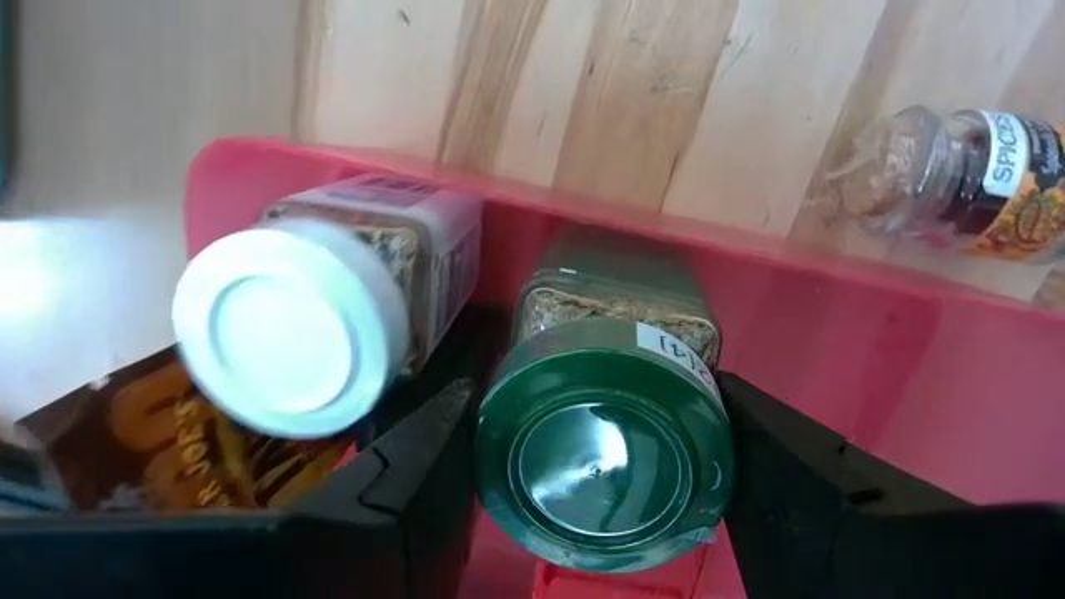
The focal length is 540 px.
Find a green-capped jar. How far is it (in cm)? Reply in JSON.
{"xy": [604, 438], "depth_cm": 8.3}
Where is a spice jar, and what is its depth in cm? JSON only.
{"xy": [949, 180], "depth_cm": 14.7}
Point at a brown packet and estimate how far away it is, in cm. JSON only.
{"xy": [150, 451], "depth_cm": 12.1}
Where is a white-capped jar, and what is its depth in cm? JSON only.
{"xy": [320, 298], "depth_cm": 10.1}
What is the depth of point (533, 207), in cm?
17.8
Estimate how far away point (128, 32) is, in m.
0.195
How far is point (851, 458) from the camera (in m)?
0.070
